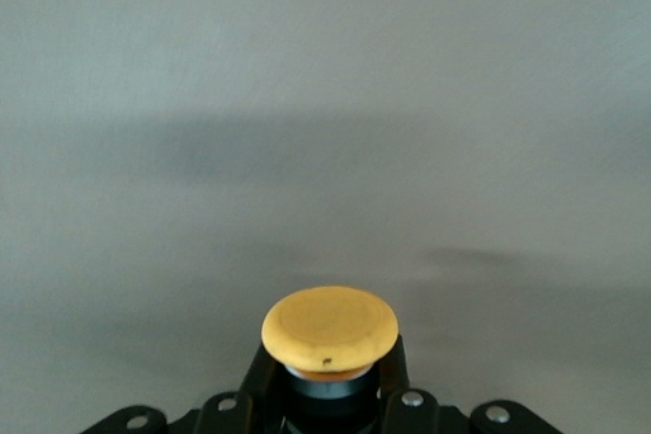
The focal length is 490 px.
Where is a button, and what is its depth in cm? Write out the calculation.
Location: (330, 330)
Opposite edges: (262, 333), (399, 333)
Apparent size = 399 - 262 = 137 px
Real size ~ 4.0 cm
Distance from the camera = focal length * real size / apparent size = 490 * 4.0 / 137 = 14.3 cm
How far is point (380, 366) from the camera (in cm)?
13.8
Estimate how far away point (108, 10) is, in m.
0.228
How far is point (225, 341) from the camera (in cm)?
24.6
